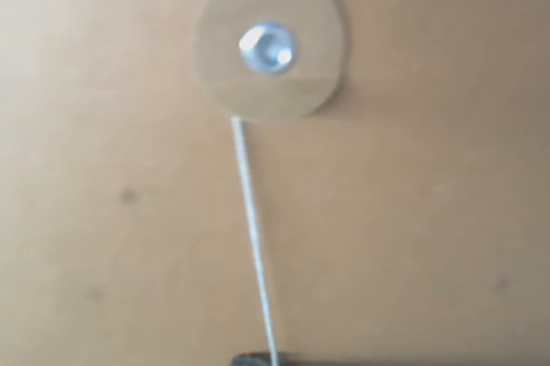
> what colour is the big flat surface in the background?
tan or light brown
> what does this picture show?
it's a blurry close-up of a tan surface with a round disc that has a shiny centre, and a thin pale string or rod running down from it to something dark at the bottom edge.
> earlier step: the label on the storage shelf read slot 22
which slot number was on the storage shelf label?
the storage shelf label said slot 22.
> What width must the gripper clear to close on the round button seen at x=271, y=44, in cm?
About 1.0 cm.
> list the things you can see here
round disc, shiny metal centre, thin pale line, tan surface, dark object
